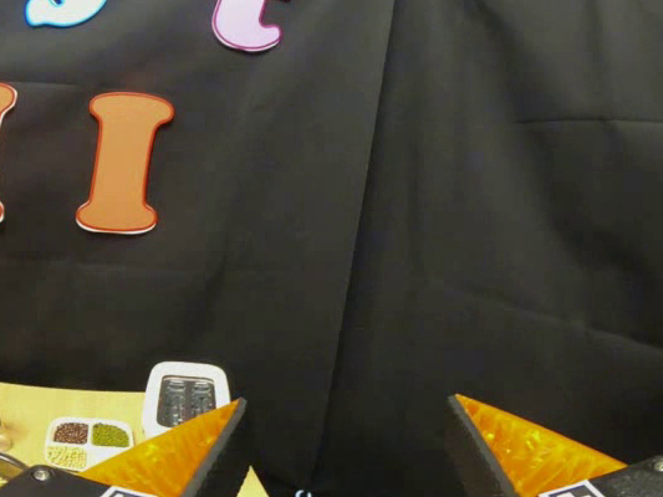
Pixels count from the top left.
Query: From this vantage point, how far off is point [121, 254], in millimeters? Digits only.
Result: 667
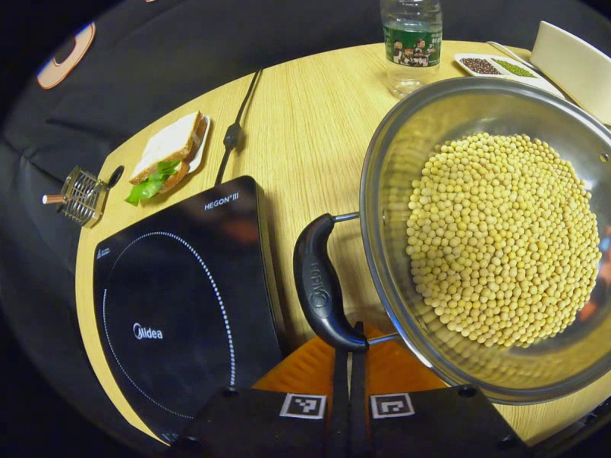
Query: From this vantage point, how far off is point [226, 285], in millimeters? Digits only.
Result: 140
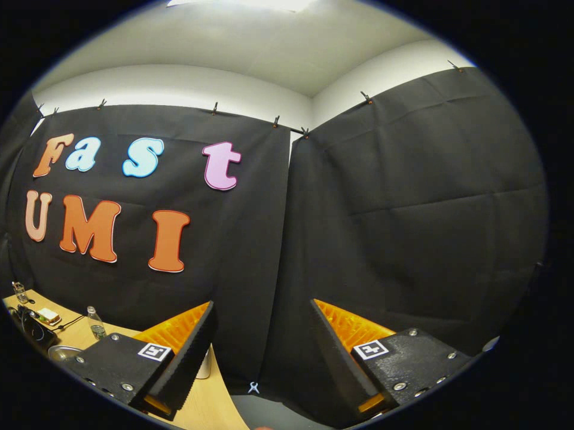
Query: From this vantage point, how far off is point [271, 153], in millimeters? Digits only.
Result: 932
